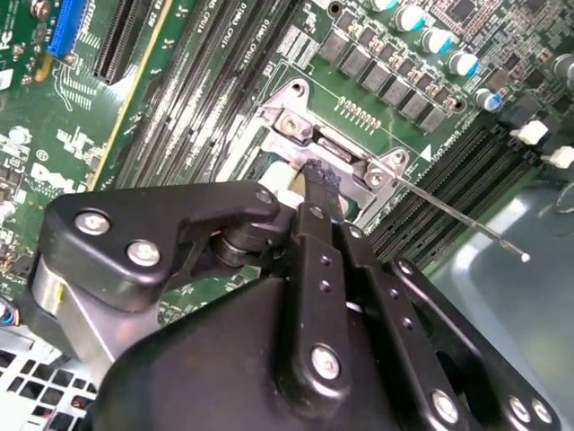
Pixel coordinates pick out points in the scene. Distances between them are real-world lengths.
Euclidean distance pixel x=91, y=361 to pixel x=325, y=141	0.119 m
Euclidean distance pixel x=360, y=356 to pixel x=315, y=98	0.107 m
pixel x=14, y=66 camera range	0.116 m
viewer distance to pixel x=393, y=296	0.093 m
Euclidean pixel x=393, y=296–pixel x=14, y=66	0.139 m
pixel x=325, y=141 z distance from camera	0.154 m
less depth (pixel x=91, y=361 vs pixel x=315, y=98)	pixel x=91, y=361
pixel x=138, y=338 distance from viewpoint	0.066 m
